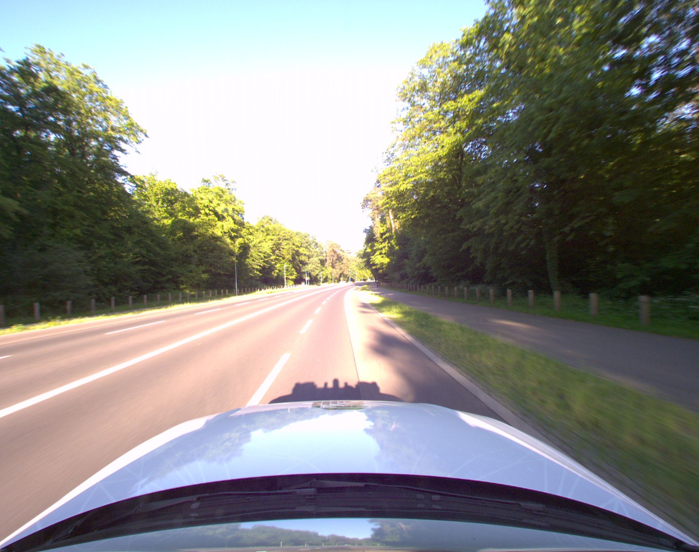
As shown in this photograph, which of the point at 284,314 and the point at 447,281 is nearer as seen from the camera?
the point at 284,314

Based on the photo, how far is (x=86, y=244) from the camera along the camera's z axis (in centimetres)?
2256

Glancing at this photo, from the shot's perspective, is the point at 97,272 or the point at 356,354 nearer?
the point at 356,354

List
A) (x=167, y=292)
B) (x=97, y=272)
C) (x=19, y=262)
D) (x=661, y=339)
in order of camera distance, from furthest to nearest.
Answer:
1. (x=167, y=292)
2. (x=97, y=272)
3. (x=19, y=262)
4. (x=661, y=339)

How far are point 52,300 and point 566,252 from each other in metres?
27.2

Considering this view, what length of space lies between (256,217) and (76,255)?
5702cm

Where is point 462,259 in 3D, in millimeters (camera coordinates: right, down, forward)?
(7919, -1144, 22909)

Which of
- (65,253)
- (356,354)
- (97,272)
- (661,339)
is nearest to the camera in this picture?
(356,354)

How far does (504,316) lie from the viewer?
1234 centimetres

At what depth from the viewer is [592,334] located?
818 cm

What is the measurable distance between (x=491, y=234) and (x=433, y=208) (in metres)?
6.09

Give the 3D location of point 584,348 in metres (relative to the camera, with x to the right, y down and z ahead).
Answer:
(4.82, 1.47, 6.78)

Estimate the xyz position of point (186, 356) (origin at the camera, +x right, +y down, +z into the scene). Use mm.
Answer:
(-3468, 1686, 6527)

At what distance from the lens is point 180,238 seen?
135ft

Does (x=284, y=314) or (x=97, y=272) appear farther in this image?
(x=97, y=272)

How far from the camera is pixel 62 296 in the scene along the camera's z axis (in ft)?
56.4

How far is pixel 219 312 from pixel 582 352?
15.4 meters

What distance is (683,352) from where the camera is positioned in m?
6.11

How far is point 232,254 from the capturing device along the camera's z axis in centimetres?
4285

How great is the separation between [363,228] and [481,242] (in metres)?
61.4

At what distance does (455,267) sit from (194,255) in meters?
28.4

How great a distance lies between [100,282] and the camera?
2159cm

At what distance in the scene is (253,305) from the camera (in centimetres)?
2146
